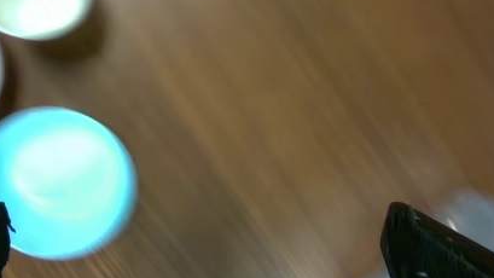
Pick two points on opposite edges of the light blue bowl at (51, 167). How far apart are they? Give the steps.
True span ~ 14.3 cm
Edges: (4, 119), (106, 242)
Span in the image = sqrt((106 - 4)**2 + (242 - 119)**2) = 160 px
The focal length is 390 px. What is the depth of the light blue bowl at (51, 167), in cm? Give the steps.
Depth = focal length * true span / span in the image = 390 * 14.3 / 160 = 34.9 cm
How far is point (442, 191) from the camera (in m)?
0.407
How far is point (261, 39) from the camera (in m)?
0.369
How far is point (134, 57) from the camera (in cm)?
35.3
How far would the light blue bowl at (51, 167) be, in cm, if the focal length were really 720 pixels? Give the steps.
Depth = focal length * true span / span in the image = 720 * 14.3 / 160 = 64.3 cm
